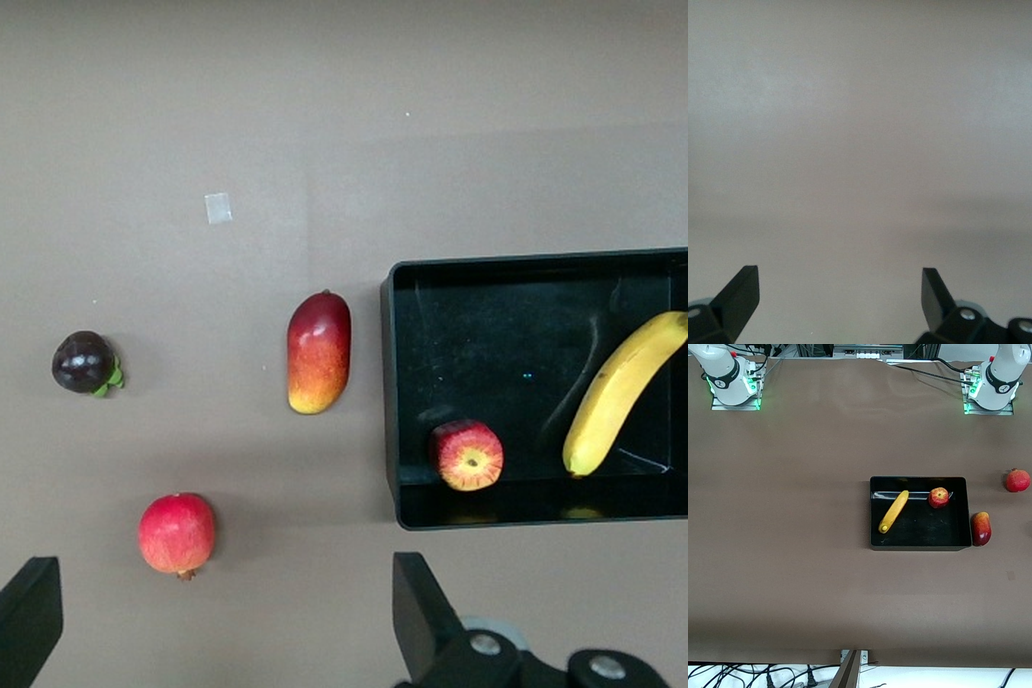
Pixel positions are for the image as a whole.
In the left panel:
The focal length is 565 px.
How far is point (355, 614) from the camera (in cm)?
61.6
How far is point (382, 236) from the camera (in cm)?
58.3
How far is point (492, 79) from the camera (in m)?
0.567
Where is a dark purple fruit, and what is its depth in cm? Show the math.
Position in the image: (84, 362)
Edge pixels: (69, 390), (98, 333)
Size in the image = sqrt((98 - 69)**2 + (390 - 333)**2) = 64 px
True size ~ 6.3 cm
Depth = focal length * true size / size in the image = 565 * 6.3 / 64 = 55.6 cm
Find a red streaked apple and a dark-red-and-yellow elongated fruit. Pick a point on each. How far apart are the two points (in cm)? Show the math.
Red streaked apple: at (465, 454), depth ~ 53.2 cm
Dark-red-and-yellow elongated fruit: at (320, 352), depth ~ 53.7 cm
Gap in the image plane ~ 16.8 cm
Depth gap = 53.7 - 53.2 = 0.5 cm
Total distance = sqrt(gap in the image plane**2 + depth gap**2) = sqrt(16.8**2 + 0.5**2) = 16.8 cm
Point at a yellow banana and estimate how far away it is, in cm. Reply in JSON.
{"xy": [620, 393], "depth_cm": 55.2}
